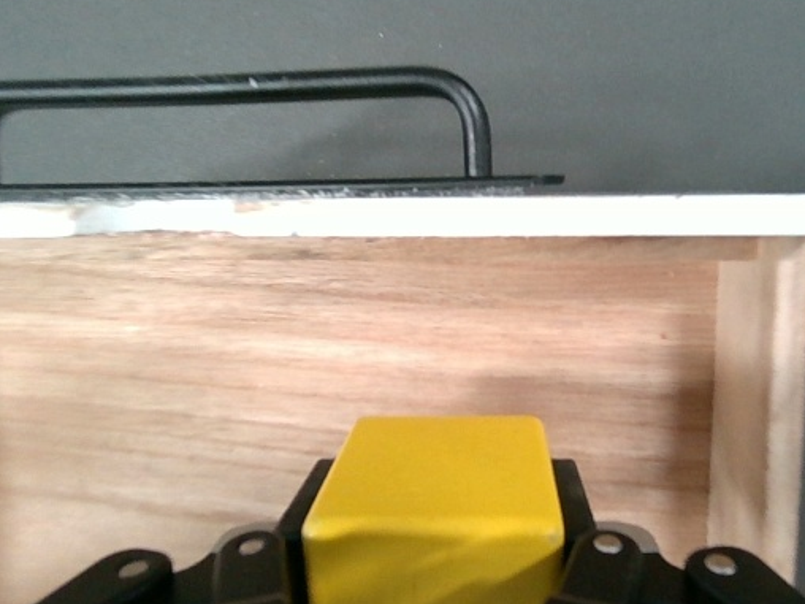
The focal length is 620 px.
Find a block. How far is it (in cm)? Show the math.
Pixel: (434, 530)
Edges: (303, 539), (563, 539)
Size in pixels = 563 - 303 = 260 px
Physical size ≈ 4.8 cm
Distance from the camera = focal length · physical size / size in pixels = 620 · 4.8 / 260 = 11.4 cm
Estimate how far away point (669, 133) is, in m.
0.301
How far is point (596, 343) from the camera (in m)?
0.210
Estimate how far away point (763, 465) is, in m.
0.163
